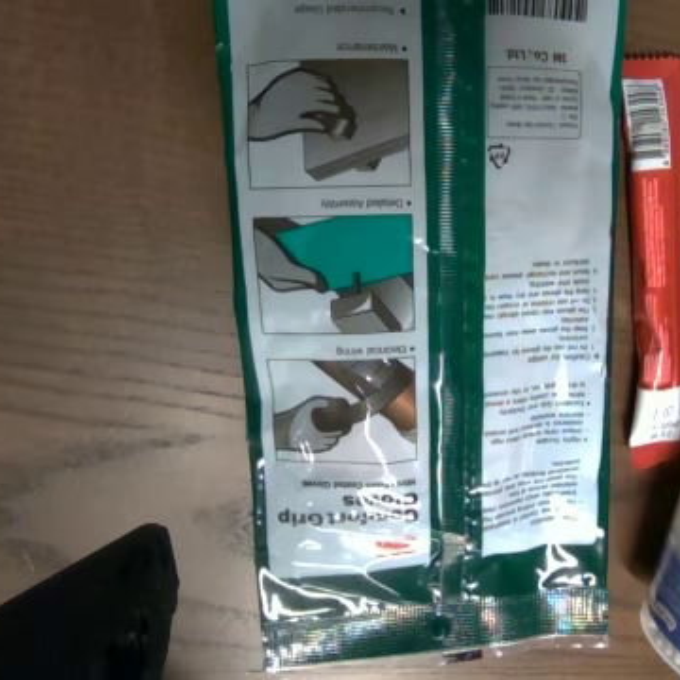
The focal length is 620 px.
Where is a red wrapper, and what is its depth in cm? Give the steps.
Location: (660, 76)
Endpoints: (660, 57), (660, 461)
Span in pixels = 461 - 57 = 404 px
Physical span ≈ 15.5 cm
Depth = focal length · physical span / span in pixels = 620 · 15.5 / 404 = 23.8 cm
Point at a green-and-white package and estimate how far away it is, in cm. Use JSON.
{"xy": [424, 112], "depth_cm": 19.4}
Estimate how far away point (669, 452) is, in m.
0.25
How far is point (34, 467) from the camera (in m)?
0.21
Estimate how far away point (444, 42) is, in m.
0.19
